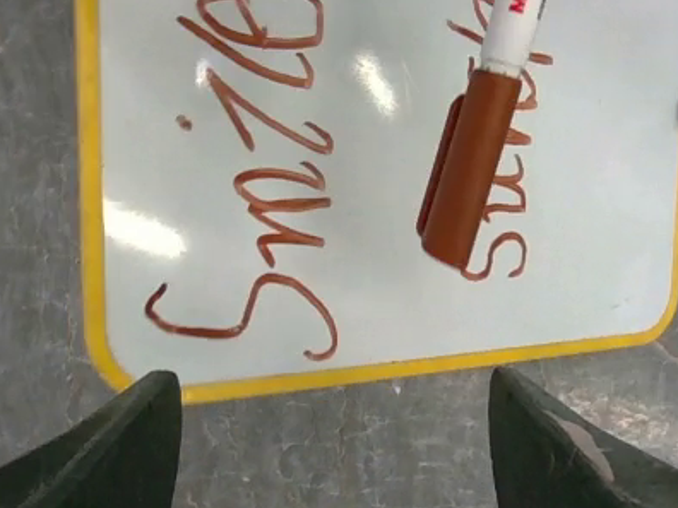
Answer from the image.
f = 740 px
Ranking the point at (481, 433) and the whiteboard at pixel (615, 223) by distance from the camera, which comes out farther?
From the camera's viewpoint, the farther of the point at (481, 433) and the whiteboard at pixel (615, 223) is the point at (481, 433).
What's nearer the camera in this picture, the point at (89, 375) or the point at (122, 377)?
The nearer to the camera, of the point at (89, 375) and the point at (122, 377), is the point at (122, 377).
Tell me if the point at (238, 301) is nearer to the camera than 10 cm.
no
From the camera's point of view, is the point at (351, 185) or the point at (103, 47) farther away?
Seen from the camera, of the point at (103, 47) and the point at (351, 185) the further one is the point at (351, 185).
